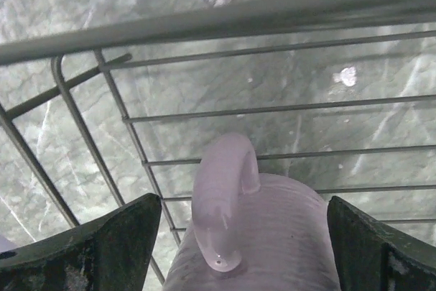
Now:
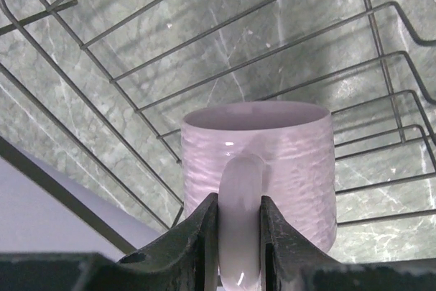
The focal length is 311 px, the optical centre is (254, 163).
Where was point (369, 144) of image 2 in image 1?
hidden
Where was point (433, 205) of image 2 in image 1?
out of view
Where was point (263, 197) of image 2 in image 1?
moved
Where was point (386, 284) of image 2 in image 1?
on the gripper
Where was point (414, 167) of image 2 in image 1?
hidden
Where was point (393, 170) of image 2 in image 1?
hidden
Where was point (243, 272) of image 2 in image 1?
moved
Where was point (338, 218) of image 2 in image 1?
out of view
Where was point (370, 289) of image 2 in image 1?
on the gripper
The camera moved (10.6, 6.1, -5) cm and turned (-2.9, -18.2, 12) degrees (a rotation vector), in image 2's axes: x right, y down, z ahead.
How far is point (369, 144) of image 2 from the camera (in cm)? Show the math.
In image 1: hidden, so can't triangulate
Depth ≈ 27.2 cm
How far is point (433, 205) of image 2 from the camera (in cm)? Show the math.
In image 1: out of view, so can't triangulate
Depth ≈ 31.0 cm
